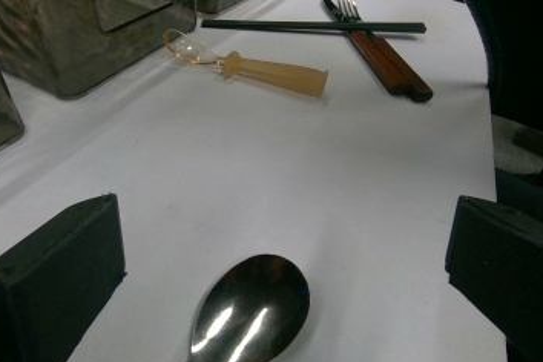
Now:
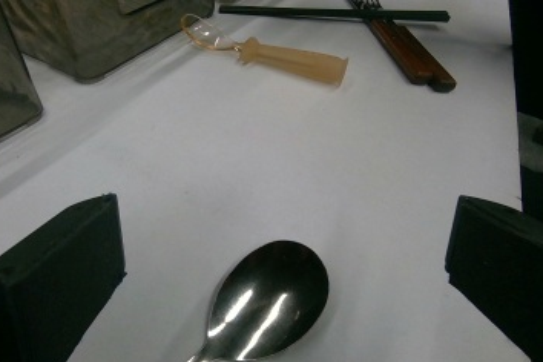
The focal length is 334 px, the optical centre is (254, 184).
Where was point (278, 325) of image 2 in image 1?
[261, 339]
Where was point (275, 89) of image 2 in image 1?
[257, 102]
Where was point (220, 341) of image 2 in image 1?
[203, 357]
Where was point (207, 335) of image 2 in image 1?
[191, 351]
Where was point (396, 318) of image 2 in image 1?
[378, 327]
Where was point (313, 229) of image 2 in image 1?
[296, 241]
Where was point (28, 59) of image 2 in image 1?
[9, 77]
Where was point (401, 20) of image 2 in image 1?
[379, 32]
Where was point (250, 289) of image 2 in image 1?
[232, 304]
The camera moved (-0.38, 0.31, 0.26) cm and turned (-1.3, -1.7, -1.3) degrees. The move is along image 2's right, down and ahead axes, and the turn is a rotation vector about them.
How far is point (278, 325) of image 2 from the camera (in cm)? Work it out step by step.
Match in image 1: (261, 339)
Lens distortion: small
Corrected for the turn = (261, 339) rotated by (1.3, 1.7, 1.3) degrees = (267, 330)
Shift in x = 267 - 278 = -11 px
Pixels from centre = 267 - 254 = 13 px
Depth = (focal length · move right - pixels from centre · move ahead) / shift = (334 · (-0.38) - 13 · 0.26) / (-11) = (-126.92 - 3.38) / (-11) = -130.3 / (-11) = 11.8 cm
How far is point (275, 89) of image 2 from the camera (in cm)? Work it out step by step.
Match in image 1: (257, 102)
Lens distortion: small
Corrected for the turn = (257, 102) rotated by (1.3, 1.7, 1.3) degrees = (269, 94)
Shift in x = 269 - 275 = -6 px, too small to triangulate
Estimated depth ≈ 23.9 cm
